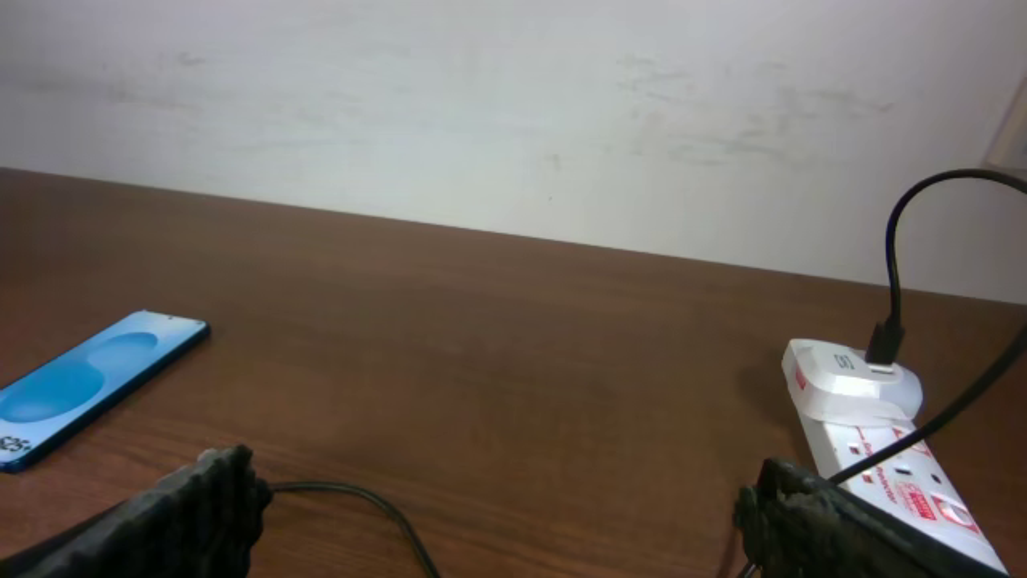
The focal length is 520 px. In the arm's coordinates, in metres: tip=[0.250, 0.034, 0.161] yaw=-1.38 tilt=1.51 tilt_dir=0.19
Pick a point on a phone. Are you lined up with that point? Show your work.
Phone: pixel (58, 398)
Going straight down, the gripper lands: below the picture
Error right in the picture ≈ -0.292 m
Error up in the picture ≈ 0.196 m
Picture right, in the arm's axes = (cos(yaw), sin(yaw)) = (cos(-1.38), sin(-1.38)) = (0.190, -0.982)
Picture up, in the arm's axes = (-sin(yaw), cos(yaw)) = (0.982, 0.190)
Move = error right × picture right + error up × picture up = -0.292 × (0.190, -0.982) + 0.196 × (0.982, 0.190) = (0.137, 0.324) m
New position = tip + move = (0.250, 0.034) + (0.137, 0.324) = (0.387, 0.358) m
Length of the move = √(0.137² + 0.324²) = 0.352 m
Lined up (within 0.02 m)? 0.352 ≥ 0.02, so no
